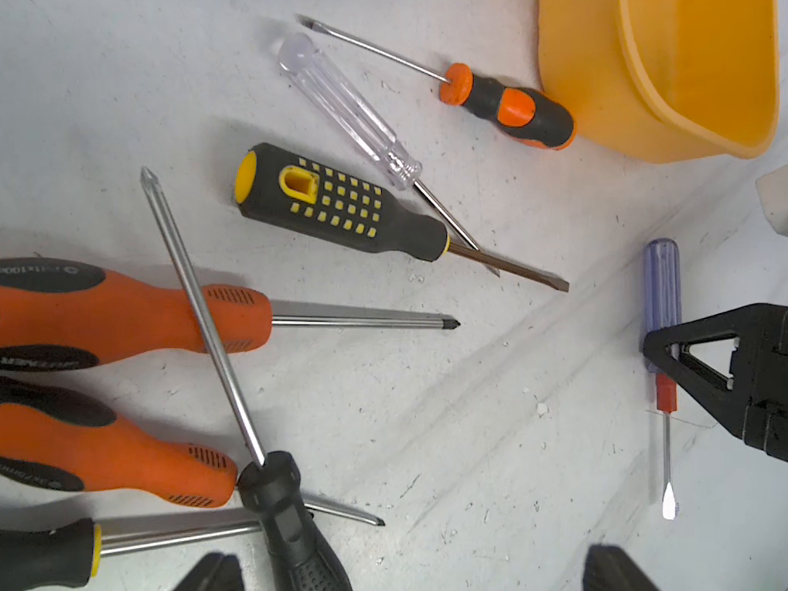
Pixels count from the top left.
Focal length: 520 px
1. Which way does the orange-black screwdriver near (520, 111) slide in the picture if it's pulled toward the yellow end cap near (247, 166), right or left?
A) right
B) left
B
2. Taking x as the pixel column, increasing rightward, which object would argmin over x return: the yellow end cap near (247, 166) or the orange-black screwdriver near (520, 111)?
A) the orange-black screwdriver
B) the yellow end cap
B
